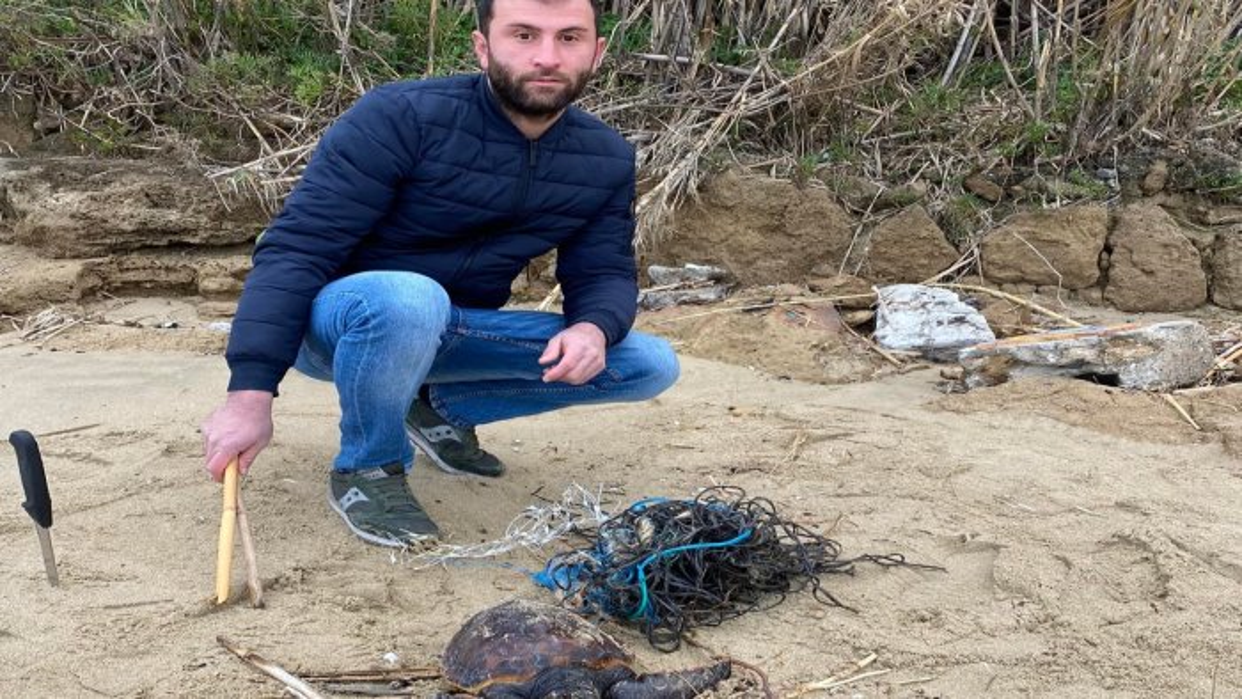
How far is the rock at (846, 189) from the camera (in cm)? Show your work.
Edges: (818, 176), (882, 193)
Actual size across the view ≈ 32.9 cm
Size in pixels = √((882 − 818)² + (193 − 176)²) = 66 px
Focal length ≈ 1220 px
Distance = focal length × actual size / size in pixels = 1220 × 32.9 / 66 = 608.2 cm
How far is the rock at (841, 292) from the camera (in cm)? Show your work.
Edges: (806, 285), (874, 285)
Actual size across the view ≈ 31.9 cm
Size in pixels = 874 − 806 = 68 px
Distance = focal length × actual size / size in pixels = 1220 × 31.9 / 68 = 572.3 cm
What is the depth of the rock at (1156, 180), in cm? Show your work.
Edges: (1161, 159), (1148, 196)
Actual size across the view ≈ 19.5 cm
Size in pixels = √((1161 − 1148)² + (196 − 159)²) = 39 px
Distance = focal length × actual size / size in pixels = 1220 × 19.5 / 39 = 610.0 cm
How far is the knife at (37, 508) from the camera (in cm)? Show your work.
Edges: (21, 429), (53, 585)
Actual size across the view ≈ 35.2 cm
Size in pixels = √((53 − 21)² + (585 − 429)²) = 159 px
Distance = focal length × actual size / size in pixels = 1220 × 35.2 / 159 = 270.1 cm
